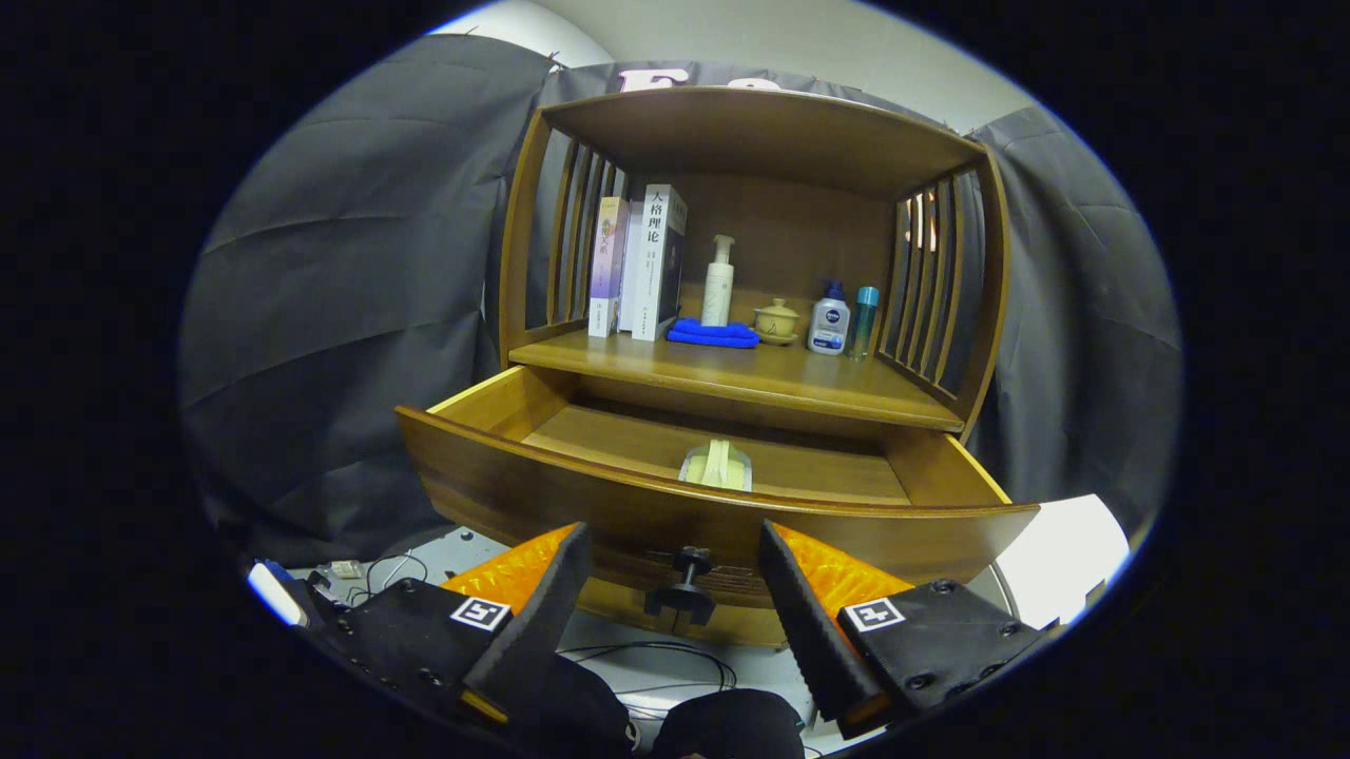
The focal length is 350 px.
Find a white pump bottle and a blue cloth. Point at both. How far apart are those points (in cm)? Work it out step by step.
White pump bottle: pixel (719, 270), depth ≈ 51.6 cm
Blue cloth: pixel (733, 335), depth ≈ 49.8 cm
Offset across the image ≈ 12.8 cm
Depth offset = 51.6 - 49.8 = 1.8 cm
Distance = sqrt(offset across the image^2 + depth offset^2) = sqrt(12.8^2 + 1.8^2) = 12.9 cm
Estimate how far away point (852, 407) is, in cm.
29.0
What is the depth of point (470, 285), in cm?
81.5
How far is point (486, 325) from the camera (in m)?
0.920
